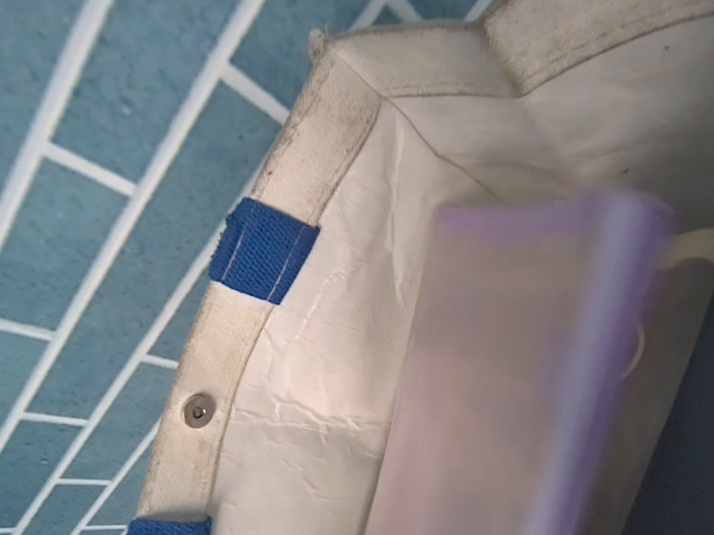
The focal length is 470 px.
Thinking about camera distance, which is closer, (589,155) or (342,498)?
(589,155)

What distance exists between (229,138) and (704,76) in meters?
0.169

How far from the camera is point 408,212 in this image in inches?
8.85

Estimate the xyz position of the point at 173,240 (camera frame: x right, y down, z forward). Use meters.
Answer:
(-0.089, -0.010, 0.234)

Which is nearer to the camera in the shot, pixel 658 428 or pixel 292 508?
pixel 658 428

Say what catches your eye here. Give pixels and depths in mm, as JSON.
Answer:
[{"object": "cream-white canvas bag", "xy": [317, 359], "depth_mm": 238}]

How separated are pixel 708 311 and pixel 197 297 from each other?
0.741 feet

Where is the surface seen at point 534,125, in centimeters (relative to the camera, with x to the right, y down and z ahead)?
(5.9, -4.2, 16.5)

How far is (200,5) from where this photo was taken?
18.5 cm

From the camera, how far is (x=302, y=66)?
0.212 meters

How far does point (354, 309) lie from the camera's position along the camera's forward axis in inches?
9.26

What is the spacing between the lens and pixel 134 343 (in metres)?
0.260

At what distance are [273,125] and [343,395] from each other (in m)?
0.130

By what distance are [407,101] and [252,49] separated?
6.6 centimetres

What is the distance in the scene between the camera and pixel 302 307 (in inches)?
8.82

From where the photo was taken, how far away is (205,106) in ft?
0.674

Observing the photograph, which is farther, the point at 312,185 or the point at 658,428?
the point at 312,185

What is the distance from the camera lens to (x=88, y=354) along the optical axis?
0.253 meters
